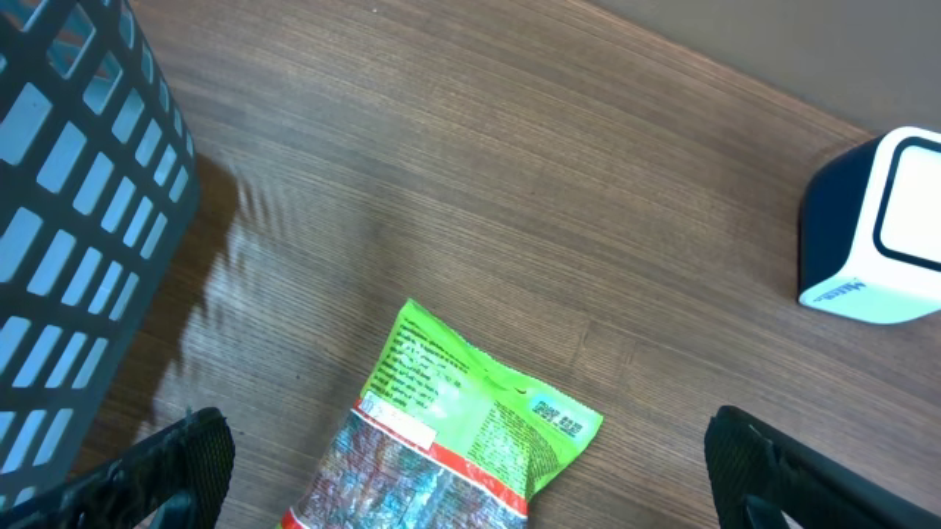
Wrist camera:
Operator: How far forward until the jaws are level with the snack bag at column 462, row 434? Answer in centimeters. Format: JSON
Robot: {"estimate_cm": 13}
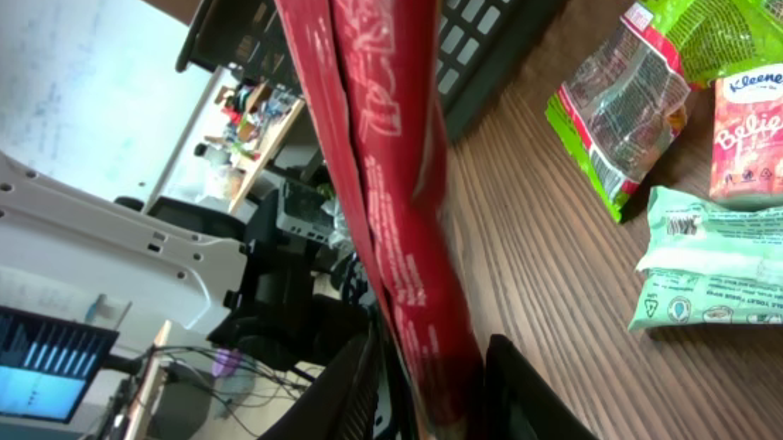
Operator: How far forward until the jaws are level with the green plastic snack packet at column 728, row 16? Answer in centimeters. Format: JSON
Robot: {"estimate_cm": 19}
